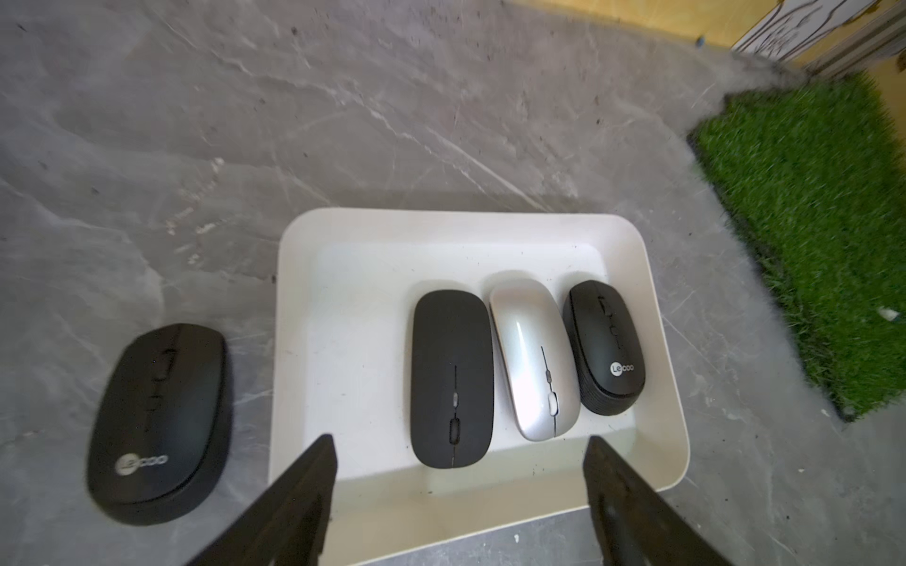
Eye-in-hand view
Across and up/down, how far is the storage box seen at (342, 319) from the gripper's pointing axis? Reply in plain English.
The in-plane displacement from the gripper axis to the storage box seen at (342, 319) amounts to 81 millimetres left and 42 millimetres down.
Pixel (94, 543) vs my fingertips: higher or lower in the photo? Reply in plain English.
Pixel (94, 543) is lower in the photo.
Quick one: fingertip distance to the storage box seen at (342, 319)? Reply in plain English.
From the fingertips, the distance to the storage box seen at (342, 319) comes to 158 millimetres.
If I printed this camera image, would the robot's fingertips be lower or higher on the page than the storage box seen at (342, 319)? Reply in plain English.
The robot's fingertips are lower in the camera image.
